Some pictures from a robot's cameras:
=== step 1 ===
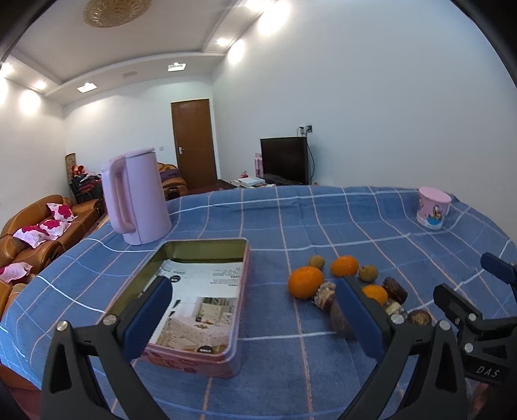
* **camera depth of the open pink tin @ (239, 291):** 19.6 cm.
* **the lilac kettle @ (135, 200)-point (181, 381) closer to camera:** Point (181, 381).
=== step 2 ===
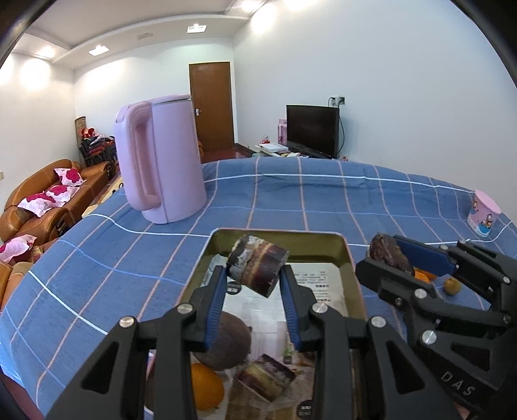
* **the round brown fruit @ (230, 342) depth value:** 11.5 cm.
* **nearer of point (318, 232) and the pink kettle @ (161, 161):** Point (318, 232).
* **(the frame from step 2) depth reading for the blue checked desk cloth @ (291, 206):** 34.8 cm.
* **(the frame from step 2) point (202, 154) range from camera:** 304.3 cm.
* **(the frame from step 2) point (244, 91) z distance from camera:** 314.5 cm.
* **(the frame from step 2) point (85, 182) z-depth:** 194.4 cm.
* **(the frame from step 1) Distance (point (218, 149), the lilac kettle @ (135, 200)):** 408.8 cm.
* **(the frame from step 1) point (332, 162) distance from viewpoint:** 151.0 cm.
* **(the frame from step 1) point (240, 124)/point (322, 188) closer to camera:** Point (322, 188).
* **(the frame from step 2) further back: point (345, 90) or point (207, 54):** Point (207, 54).
